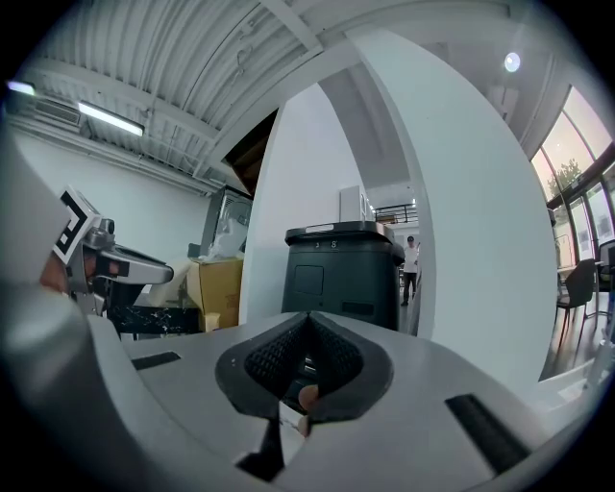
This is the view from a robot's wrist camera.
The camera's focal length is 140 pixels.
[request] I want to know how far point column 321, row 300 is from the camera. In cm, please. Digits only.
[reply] 59
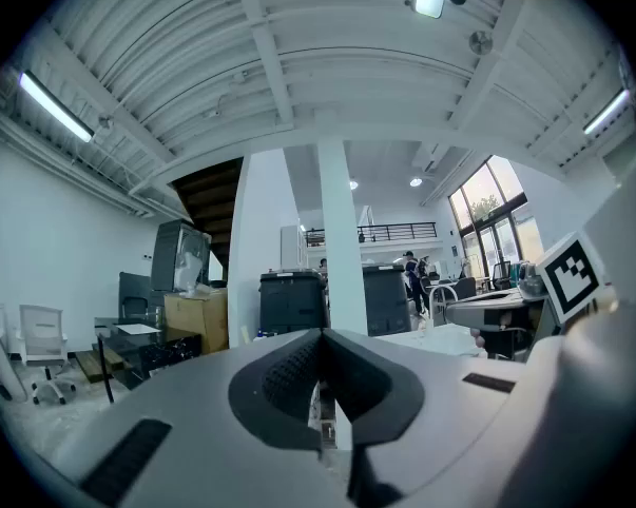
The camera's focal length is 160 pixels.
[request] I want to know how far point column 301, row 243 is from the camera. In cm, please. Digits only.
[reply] 285
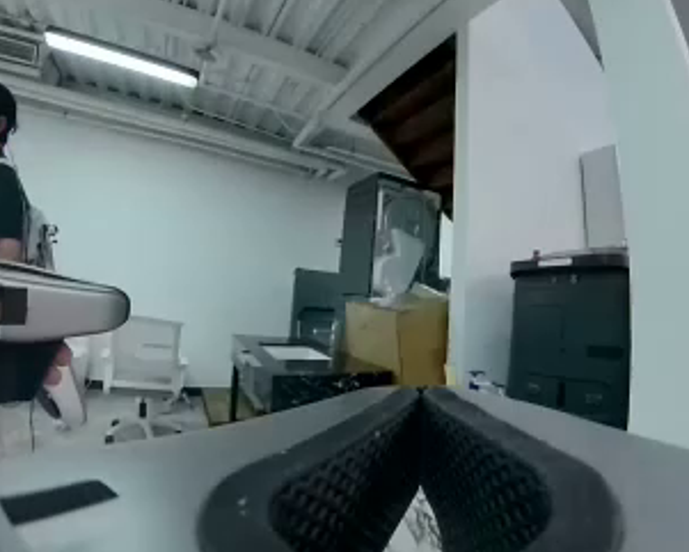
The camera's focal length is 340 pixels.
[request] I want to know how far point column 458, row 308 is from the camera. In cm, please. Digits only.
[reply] 144
